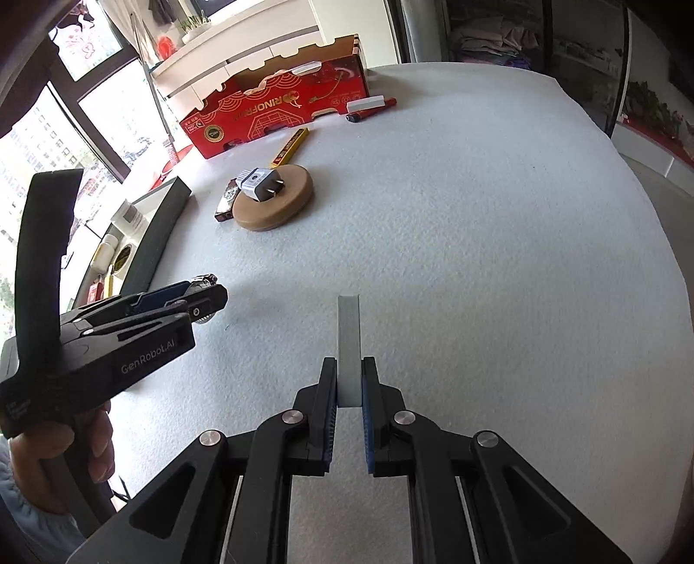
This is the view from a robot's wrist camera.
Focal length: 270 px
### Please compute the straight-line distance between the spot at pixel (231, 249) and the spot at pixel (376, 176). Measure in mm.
Roughly 152 millimeters.

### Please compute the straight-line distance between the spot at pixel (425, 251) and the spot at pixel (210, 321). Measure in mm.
Roughly 178 millimeters.

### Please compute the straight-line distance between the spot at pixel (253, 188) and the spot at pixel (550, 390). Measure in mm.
Roughly 273 millimeters.

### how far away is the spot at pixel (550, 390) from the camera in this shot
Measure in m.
Its depth is about 0.118 meters.

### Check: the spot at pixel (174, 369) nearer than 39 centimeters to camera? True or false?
true

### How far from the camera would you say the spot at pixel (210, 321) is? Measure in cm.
20.1 centimeters or so.

